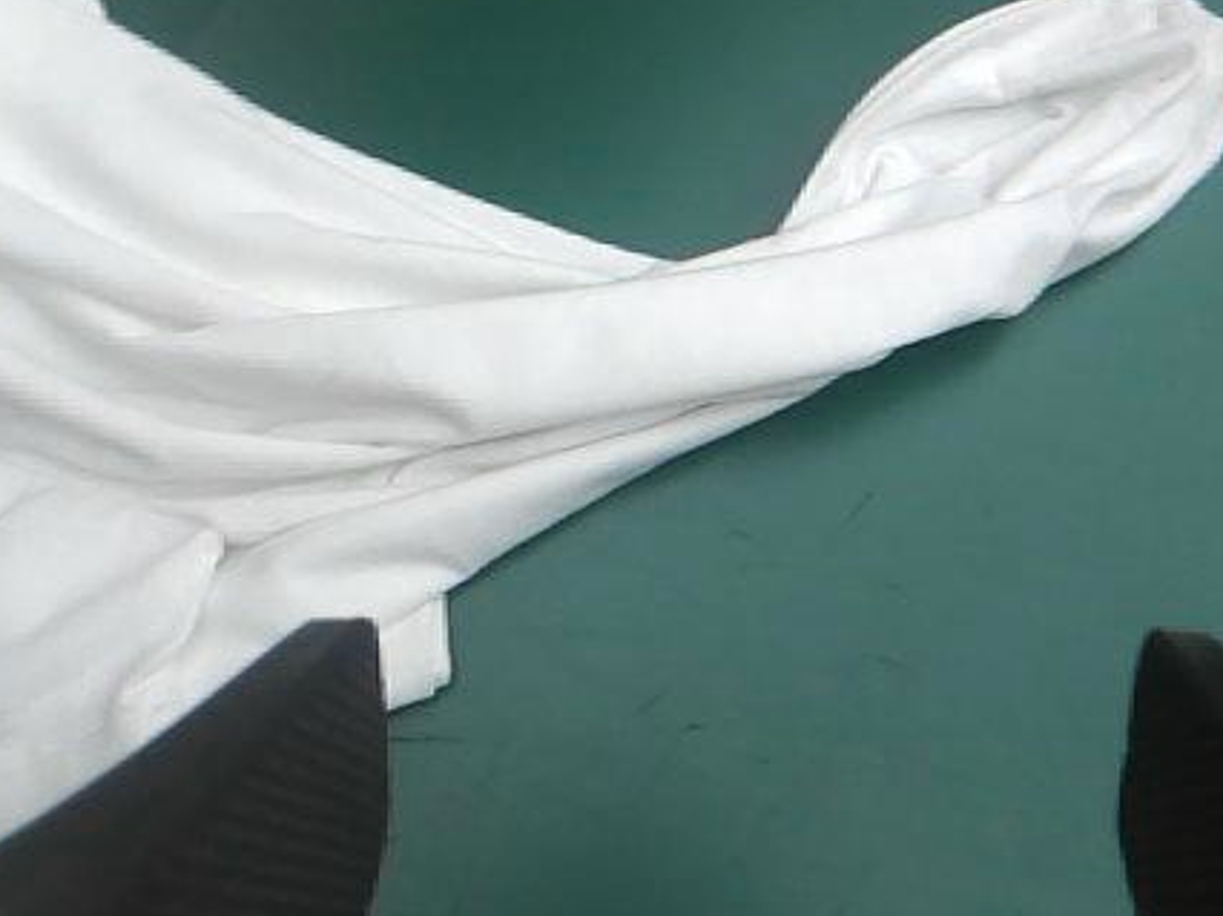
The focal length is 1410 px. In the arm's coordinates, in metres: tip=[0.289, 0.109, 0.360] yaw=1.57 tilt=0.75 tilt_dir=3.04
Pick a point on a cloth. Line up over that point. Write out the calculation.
Cloth: pixel (193, 377)
Spot straight below the gripper: (643, 855)
Offset right in the image ≈ -0.132 m
Offset up in the image ≈ 0.124 m
Image right, in the arm's axes = (cos(yaw), sin(yaw)) = (cos(1.57), sin(1.57)) = (0.001, 1.000)
Image up, in the arm's axes = (-sin(yaw), cos(yaw)) = (-1.000, 0.001)
Move = offset right × image right + offset up × image up = -0.132 × (0.001, 1.000) + 0.124 × (-1.000, 0.001) = (-0.124, -0.132) m
Target = tip + move = (0.289, 0.109) + (-0.124, -0.132) = (0.165, -0.023) m
Distance to move = √((-0.124)² + (-0.132)²) = 0.181 m
Lined up already (within 0.02 m)? 0.181 ≥ 0.02, so no
